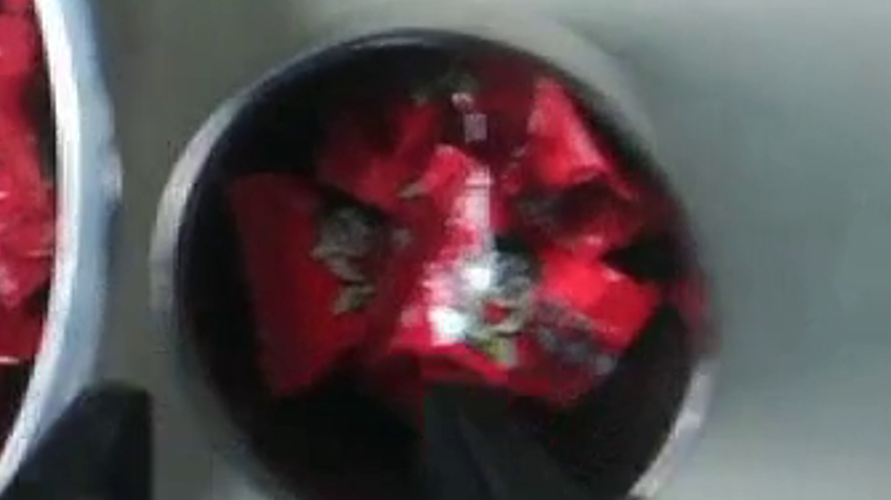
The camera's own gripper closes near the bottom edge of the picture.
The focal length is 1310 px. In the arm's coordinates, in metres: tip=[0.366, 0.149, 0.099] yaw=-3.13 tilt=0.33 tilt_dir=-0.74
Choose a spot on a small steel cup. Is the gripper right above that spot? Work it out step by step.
Small steel cup: at (206, 171)
Going straight down, the gripper lands at: (377, 318)
Error right in the picture ≈ -0.019 m
Error up in the picture ≈ 0.021 m
Picture right, in the arm's axes = (cos(yaw), sin(yaw)) = (cos(-3.13), sin(-3.13)) = (-1.000, -0.012)
Picture up, in the arm's axes = (-sin(yaw), cos(yaw)) = (0.012, -1.000)
Move = error right * picture right + error up * picture up = -0.019 * (-1.000, -0.012) + 0.021 * (0.012, -1.000) = (0.019, -0.021) m
Goal = tip + move = (0.366, 0.149) + (0.019, -0.021) = (0.385, 0.128) m
Distance to move = sqrt(0.019^2 + (-0.021)^2) = 0.028 m
Lined up (within 0.02 m)? 0.028 >= 0.02, so no
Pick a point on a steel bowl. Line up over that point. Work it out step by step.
Steel bowl: at (65, 115)
Going straight down, the gripper lands at: (377, 318)
Error right in the picture ≈ -0.053 m
Error up in the picture ≈ 0.022 m
Picture right, in the arm's axes = (cos(yaw), sin(yaw)) = (cos(-3.13), sin(-3.13)) = (-1.000, -0.012)
Picture up, in the arm's axes = (-sin(yaw), cos(yaw)) = (0.012, -1.000)
Move = error right * picture right + error up * picture up = -0.053 * (-1.000, -0.012) + 0.022 * (0.012, -1.000) = (0.053, -0.021) m
Goal = tip + move = (0.366, 0.149) + (0.053, -0.021) = (0.419, 0.128) m
Distance to move = sqrt(0.053^2 + (-0.021)^2) = 0.057 m
Lined up to begin with (within 0.02 m)? 0.057 >= 0.02, so no
